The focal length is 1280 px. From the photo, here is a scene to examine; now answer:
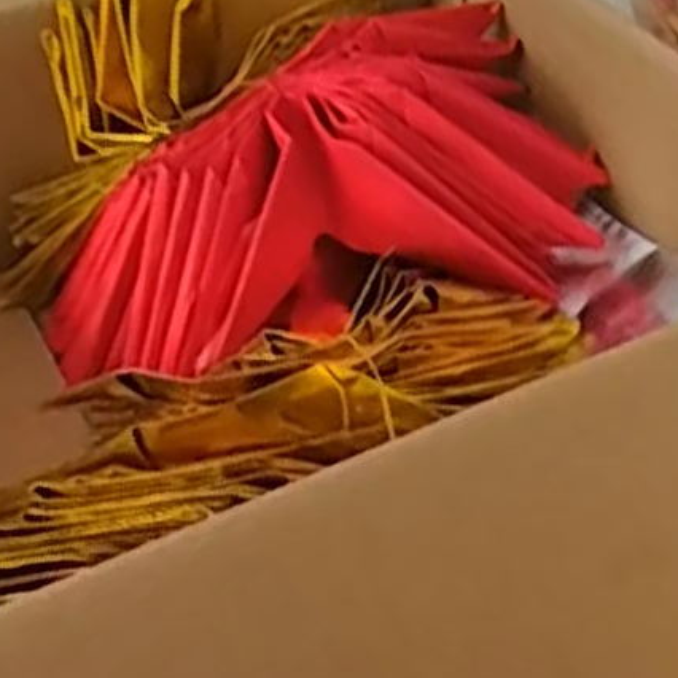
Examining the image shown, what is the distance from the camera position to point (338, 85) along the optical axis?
424mm

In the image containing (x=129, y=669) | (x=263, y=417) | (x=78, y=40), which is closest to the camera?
(x=129, y=669)

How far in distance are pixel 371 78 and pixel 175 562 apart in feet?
0.663

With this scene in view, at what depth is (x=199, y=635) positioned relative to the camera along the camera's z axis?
283 millimetres

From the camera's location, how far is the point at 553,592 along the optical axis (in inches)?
12.28

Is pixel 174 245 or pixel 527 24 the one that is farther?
pixel 527 24

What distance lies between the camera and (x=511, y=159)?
1.475ft

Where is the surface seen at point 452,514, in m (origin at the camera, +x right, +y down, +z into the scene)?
(0.027, 0.042, 0.300)

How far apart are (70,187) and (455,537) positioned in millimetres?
231

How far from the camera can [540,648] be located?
0.313 metres

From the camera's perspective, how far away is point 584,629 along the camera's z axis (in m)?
0.315

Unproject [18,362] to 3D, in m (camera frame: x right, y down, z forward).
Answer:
(-0.127, 0.009, 0.516)

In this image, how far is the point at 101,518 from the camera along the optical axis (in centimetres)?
33.5

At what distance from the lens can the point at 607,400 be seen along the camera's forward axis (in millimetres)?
311

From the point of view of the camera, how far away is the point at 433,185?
0.435m

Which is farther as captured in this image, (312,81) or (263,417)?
(312,81)

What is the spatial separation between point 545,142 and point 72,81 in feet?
0.555

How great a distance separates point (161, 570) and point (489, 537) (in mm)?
79

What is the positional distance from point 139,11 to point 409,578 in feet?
0.820

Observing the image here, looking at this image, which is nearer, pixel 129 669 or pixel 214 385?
pixel 129 669

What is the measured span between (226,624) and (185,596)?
1.2 cm

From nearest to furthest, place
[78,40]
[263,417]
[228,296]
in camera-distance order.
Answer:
[263,417]
[228,296]
[78,40]

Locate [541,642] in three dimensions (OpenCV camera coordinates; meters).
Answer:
(0.050, 0.075, 0.313)
